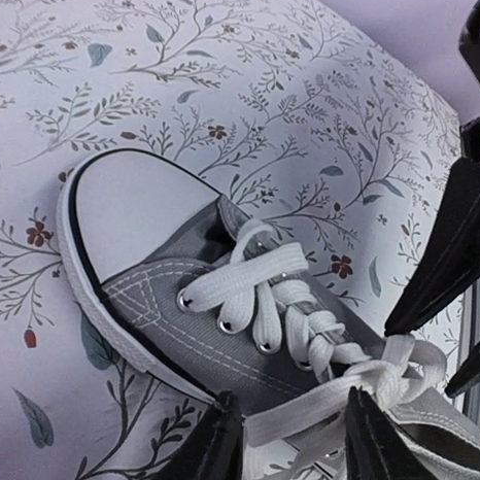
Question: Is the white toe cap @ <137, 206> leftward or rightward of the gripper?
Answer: Left.

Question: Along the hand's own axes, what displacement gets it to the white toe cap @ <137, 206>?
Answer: 6.0 cm to the left, 4.1 cm up, 5.4 cm forward.

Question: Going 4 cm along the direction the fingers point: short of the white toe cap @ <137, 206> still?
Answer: Yes.

